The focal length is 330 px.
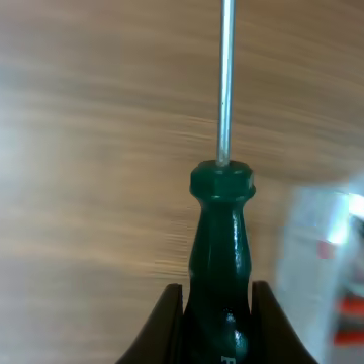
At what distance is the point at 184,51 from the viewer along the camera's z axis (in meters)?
0.28

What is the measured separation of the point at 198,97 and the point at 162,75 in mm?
35

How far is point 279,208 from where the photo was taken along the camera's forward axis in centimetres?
30.1

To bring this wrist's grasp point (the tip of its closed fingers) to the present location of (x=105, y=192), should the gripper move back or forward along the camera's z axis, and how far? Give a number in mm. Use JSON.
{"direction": "forward", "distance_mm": 180}

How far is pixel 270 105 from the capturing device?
0.30 meters

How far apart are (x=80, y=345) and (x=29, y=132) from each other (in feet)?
0.57

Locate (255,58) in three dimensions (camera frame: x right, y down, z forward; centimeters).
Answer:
(6.7, -11.3, 29.3)

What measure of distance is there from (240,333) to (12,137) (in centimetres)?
24.1

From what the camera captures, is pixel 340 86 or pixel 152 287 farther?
pixel 340 86

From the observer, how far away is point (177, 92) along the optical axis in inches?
11.11

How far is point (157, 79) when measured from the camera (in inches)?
10.99

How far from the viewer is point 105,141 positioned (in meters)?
0.27

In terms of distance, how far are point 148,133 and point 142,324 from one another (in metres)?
0.16

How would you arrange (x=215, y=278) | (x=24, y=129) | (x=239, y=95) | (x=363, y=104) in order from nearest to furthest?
(x=215, y=278) < (x=24, y=129) < (x=239, y=95) < (x=363, y=104)

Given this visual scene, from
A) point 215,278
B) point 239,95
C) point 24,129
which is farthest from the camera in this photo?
point 239,95

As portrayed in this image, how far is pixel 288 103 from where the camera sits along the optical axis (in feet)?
0.98

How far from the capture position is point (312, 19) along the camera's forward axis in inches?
11.87

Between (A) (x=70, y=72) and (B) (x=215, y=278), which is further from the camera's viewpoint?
(A) (x=70, y=72)

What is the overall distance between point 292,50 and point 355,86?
3.01 inches

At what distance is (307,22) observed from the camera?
0.30 m

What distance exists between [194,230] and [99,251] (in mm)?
80

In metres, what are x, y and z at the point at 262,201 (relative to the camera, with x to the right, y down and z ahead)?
(0.075, 0.018, 0.298)

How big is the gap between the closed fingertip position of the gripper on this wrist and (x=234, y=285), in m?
0.02

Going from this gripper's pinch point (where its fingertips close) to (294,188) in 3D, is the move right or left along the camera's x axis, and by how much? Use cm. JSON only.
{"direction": "right", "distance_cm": 9.7}

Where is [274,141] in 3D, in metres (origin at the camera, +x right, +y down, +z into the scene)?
(0.086, -0.038, 0.299)

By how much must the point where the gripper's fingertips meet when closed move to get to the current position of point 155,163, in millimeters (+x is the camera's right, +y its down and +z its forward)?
(-32, -50, 186)

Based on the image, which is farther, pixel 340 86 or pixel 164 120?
pixel 340 86
